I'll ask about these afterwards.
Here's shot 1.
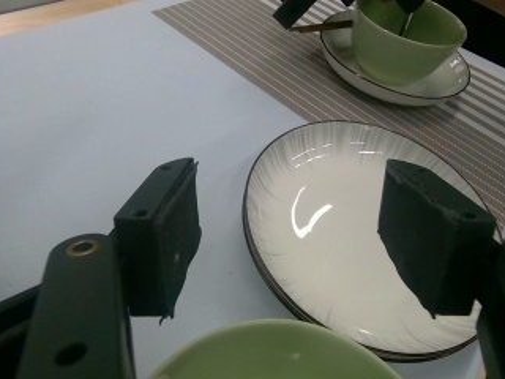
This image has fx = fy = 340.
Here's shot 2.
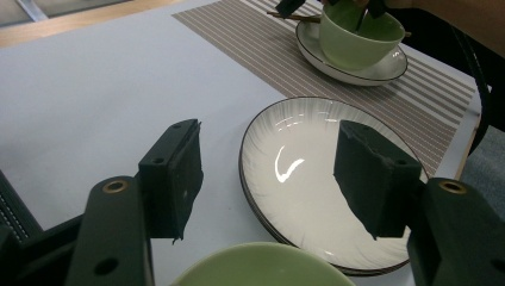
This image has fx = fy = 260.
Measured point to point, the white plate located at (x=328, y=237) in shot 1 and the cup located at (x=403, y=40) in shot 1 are 21cm apart.
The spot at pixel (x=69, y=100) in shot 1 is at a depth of 32cm.
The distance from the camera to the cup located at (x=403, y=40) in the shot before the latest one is 32cm.
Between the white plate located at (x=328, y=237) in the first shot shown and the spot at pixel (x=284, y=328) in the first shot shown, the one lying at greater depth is the white plate located at (x=328, y=237) in the first shot shown.
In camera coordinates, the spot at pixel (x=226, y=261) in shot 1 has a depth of 24cm.
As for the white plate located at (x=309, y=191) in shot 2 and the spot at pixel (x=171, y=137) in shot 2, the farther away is the white plate located at (x=309, y=191) in shot 2.
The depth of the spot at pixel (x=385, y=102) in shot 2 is 37cm.
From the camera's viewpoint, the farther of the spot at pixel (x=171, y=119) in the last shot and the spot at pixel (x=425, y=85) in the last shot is the spot at pixel (x=425, y=85) in the last shot.
